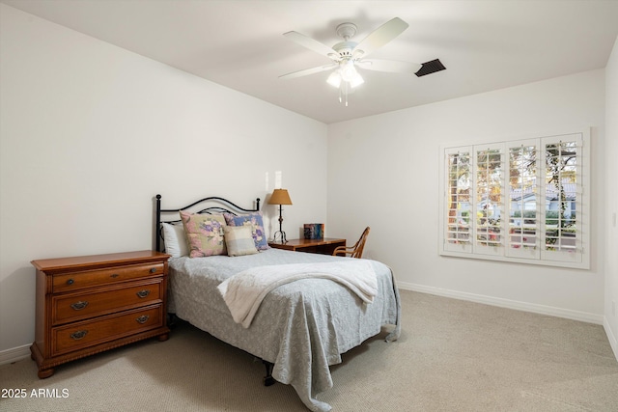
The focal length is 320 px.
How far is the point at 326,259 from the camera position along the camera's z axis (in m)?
3.15

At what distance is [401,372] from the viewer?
2287 millimetres

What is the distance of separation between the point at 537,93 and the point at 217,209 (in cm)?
394

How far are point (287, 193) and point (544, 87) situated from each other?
10.7ft

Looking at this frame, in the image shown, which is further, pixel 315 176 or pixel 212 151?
pixel 315 176

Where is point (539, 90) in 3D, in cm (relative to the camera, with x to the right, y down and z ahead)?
(262, -132, 366)

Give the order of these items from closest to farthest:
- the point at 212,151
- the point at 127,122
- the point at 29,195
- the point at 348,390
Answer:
the point at 348,390, the point at 29,195, the point at 127,122, the point at 212,151

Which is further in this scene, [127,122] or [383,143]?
[383,143]

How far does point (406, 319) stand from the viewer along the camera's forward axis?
3389 mm

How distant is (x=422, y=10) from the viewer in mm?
2340

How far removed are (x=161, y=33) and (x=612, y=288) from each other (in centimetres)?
448

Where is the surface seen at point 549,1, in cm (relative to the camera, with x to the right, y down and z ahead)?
(168, -142, 224)

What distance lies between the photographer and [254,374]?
7.41ft

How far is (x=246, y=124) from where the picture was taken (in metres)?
4.23

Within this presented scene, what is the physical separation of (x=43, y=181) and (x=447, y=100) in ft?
14.8

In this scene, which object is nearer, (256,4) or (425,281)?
(256,4)

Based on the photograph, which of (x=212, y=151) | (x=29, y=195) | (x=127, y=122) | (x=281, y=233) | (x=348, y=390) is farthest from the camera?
(x=281, y=233)

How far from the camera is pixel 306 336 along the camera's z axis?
1.86m

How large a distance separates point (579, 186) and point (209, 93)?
13.7ft

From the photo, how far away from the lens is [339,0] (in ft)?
7.40

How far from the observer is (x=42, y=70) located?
101 inches

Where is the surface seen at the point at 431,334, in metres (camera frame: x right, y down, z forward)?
(1.13, 1.19, 2.99)

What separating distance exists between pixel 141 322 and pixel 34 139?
1674mm
